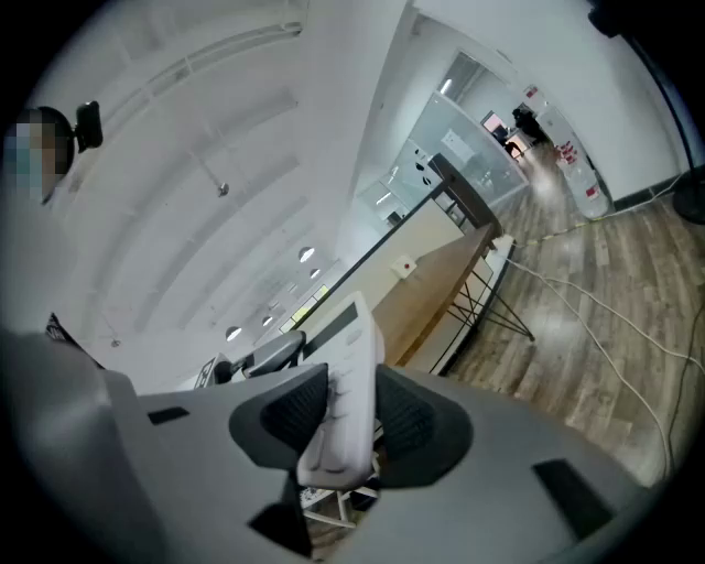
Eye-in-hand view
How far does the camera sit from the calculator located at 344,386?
101 mm
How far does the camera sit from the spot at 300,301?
5416 mm
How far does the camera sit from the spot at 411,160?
3339 mm
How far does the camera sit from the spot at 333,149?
2222 mm
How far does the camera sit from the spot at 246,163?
2189 mm
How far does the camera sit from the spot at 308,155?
2731 mm
